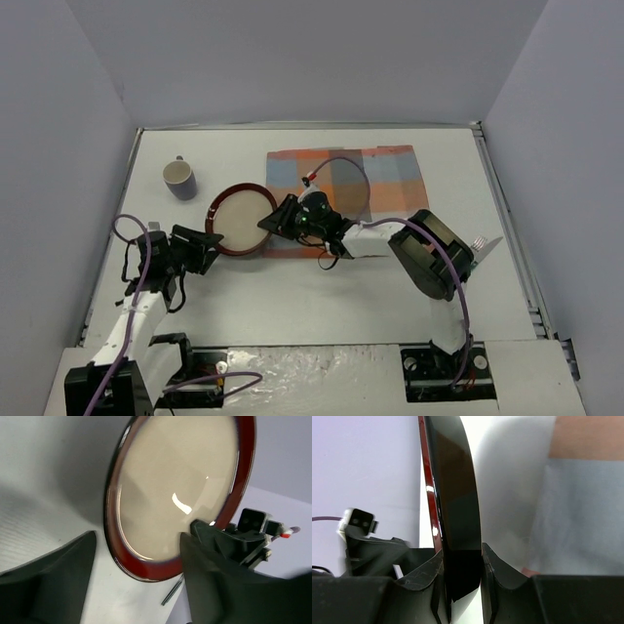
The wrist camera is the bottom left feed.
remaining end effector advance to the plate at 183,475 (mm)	95
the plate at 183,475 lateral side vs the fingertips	right
